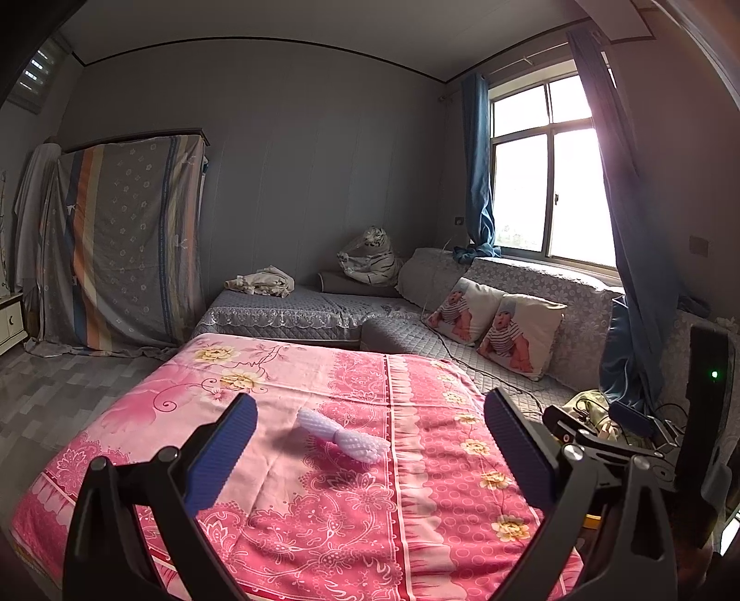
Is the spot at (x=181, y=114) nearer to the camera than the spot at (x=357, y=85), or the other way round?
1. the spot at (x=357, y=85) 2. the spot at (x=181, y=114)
2
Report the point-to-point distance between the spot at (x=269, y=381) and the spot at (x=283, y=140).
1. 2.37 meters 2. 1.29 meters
1
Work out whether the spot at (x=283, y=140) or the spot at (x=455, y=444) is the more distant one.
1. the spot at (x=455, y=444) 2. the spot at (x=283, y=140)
2
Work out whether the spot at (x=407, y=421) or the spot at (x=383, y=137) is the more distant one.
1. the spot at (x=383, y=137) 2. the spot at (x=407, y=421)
1
